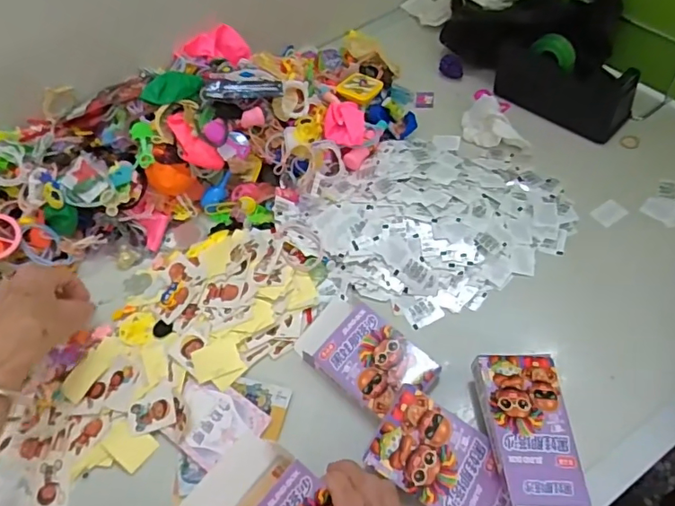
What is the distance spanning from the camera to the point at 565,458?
1.197 ft

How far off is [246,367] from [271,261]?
104 millimetres

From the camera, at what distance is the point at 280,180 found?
57.4cm

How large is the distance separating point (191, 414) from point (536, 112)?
49.0 centimetres

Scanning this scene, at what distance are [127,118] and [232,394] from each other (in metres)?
0.308

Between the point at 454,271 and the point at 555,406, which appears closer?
the point at 555,406

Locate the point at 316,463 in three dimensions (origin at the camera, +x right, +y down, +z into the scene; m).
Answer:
(-0.016, 0.167, 0.410)

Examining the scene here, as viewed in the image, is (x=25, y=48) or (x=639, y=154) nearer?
(x=639, y=154)

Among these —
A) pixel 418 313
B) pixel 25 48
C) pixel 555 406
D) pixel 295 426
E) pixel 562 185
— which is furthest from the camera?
pixel 25 48

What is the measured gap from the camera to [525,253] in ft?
1.615

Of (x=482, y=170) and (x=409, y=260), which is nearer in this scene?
(x=409, y=260)

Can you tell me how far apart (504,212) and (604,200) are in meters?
0.103

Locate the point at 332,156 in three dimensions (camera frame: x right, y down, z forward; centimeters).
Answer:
(-0.5, -10.6, 56.4)

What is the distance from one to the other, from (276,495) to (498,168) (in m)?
0.392

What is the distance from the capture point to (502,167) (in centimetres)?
55.2

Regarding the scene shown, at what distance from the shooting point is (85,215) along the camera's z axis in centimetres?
55.8

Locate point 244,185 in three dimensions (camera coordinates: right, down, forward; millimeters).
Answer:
(-103, -76, 580)

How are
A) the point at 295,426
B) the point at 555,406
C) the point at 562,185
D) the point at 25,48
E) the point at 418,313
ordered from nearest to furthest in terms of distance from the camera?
the point at 555,406
the point at 295,426
the point at 418,313
the point at 562,185
the point at 25,48

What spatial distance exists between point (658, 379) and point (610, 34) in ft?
1.305

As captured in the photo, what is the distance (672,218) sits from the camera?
19.55 inches

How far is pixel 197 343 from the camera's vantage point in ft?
1.553

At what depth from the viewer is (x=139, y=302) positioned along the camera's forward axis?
52.1cm

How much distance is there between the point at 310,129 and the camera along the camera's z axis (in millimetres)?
574
